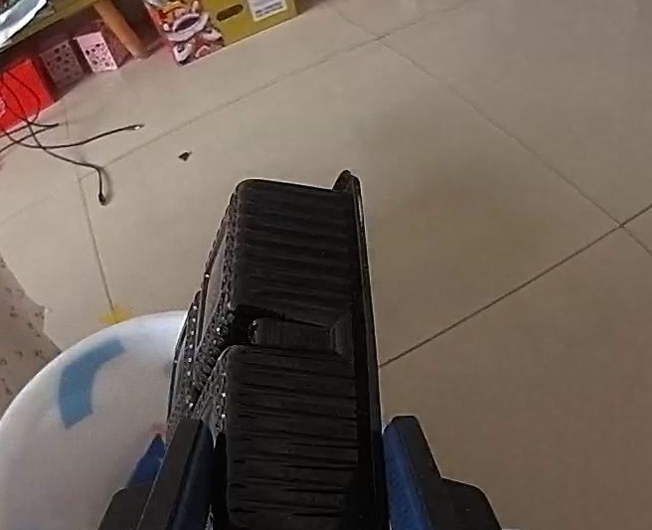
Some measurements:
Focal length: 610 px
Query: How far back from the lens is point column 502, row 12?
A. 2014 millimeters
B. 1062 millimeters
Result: B
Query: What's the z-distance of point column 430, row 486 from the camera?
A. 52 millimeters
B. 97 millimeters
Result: B
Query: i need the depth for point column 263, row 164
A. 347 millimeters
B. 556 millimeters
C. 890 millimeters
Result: C
